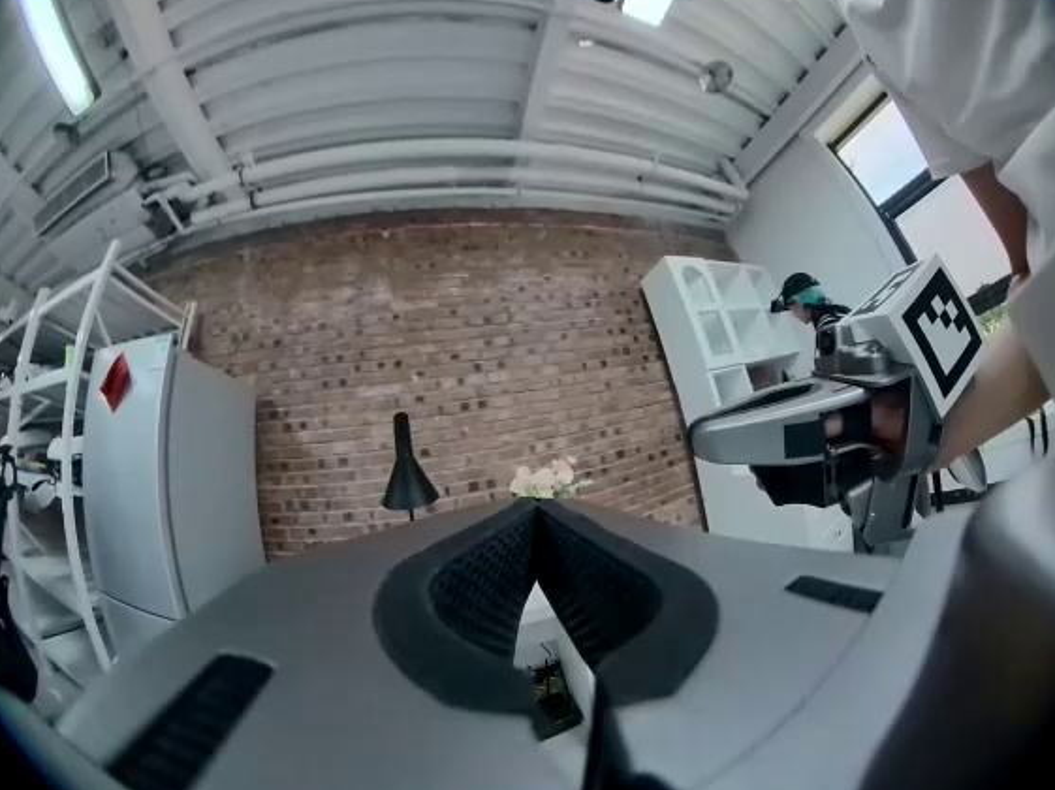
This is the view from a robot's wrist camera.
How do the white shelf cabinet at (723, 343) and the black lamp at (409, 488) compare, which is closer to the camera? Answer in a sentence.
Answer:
Of the white shelf cabinet at (723, 343) and the black lamp at (409, 488), the shallower in depth is the black lamp.
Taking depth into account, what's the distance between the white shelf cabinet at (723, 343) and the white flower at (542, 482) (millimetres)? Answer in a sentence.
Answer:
The actual distance between the white shelf cabinet at (723, 343) and the white flower at (542, 482) is close to 1258 mm.
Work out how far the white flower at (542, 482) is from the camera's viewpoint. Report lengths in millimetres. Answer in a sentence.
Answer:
The depth of the white flower at (542, 482) is 699 mm.
